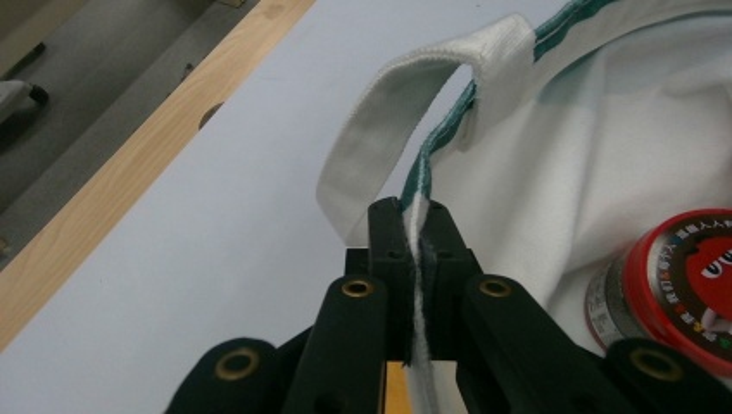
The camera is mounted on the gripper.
point (52, 395) camera distance:
25.6 centimetres
range to point (192, 233):
29.0 centimetres
further back: point (439, 354) or point (258, 88):
point (258, 88)
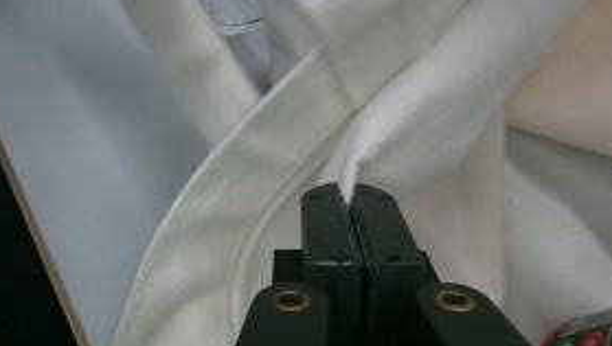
point (202, 158) camera distance:
18.1 centimetres
range to point (246, 44):
18.8 centimetres
further back: point (121, 272) or point (531, 163):
point (531, 163)
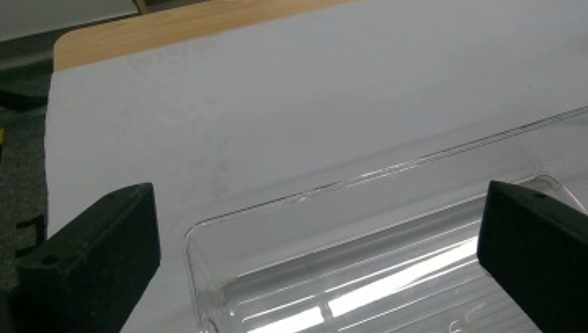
point (273, 283) camera distance:
21.9 centimetres
range to point (257, 95):
31.4 centimetres
further back: point (477, 186) or point (345, 324):
point (477, 186)
